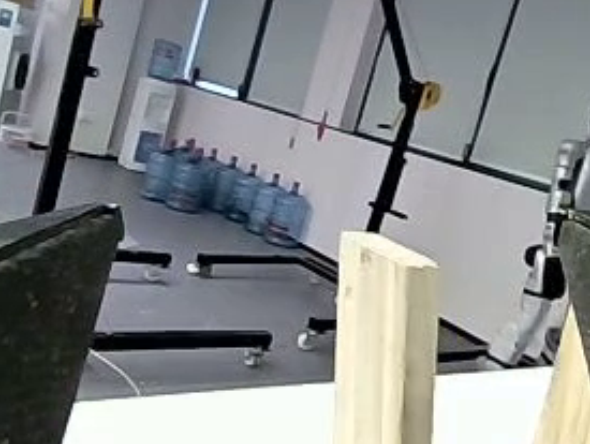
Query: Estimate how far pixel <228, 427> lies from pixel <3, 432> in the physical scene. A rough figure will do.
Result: 49 centimetres
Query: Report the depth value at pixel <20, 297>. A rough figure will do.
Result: 8 centimetres
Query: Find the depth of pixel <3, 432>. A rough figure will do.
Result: 7 centimetres
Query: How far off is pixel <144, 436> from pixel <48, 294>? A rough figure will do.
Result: 45 centimetres
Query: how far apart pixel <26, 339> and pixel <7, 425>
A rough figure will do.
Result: 1 centimetre
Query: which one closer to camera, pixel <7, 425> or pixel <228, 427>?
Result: pixel <7, 425>
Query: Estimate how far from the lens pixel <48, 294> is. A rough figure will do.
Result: 8 centimetres
